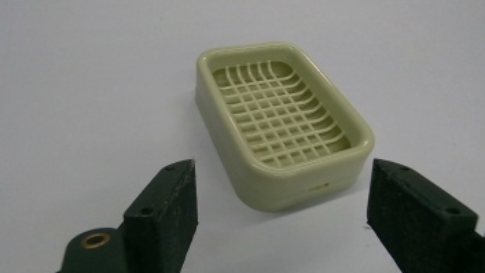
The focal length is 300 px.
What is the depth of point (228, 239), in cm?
16.2
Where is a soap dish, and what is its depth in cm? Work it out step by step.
Location: (282, 124)
Edge pixels: (215, 147), (339, 92)
Apparent span = sqrt((339 - 215)**2 + (147 - 92)**2) = 136 px
Physical span ~ 9.0 cm
Distance from the camera = focal length * physical span / apparent span = 300 * 9.0 / 136 = 19.9 cm
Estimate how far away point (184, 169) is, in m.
0.094
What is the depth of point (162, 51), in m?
0.261
